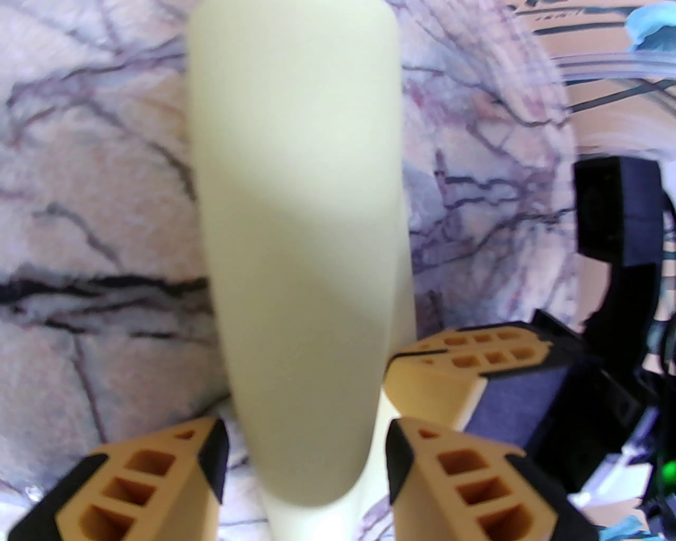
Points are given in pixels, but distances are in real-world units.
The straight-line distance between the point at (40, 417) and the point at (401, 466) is 4 inches.
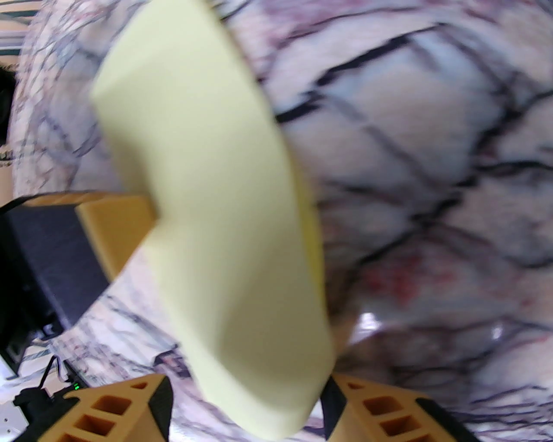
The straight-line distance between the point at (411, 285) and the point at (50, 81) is 14 inches.
